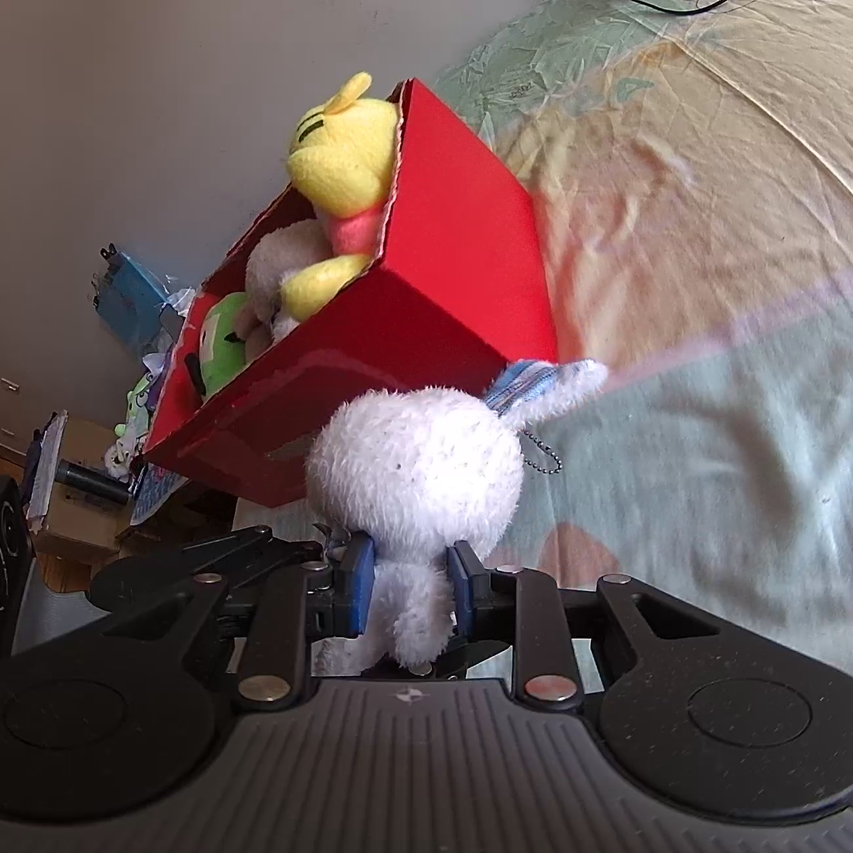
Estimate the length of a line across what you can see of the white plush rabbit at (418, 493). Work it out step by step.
Actual size ≈ 6.6 cm
Endpoints: (319, 434), (497, 541)
Size in the image = √((497 − 319)² + (541 − 434)²) = 208 px
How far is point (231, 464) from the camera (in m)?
0.341
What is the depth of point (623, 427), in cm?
21.9
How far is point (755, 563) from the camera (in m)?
0.149
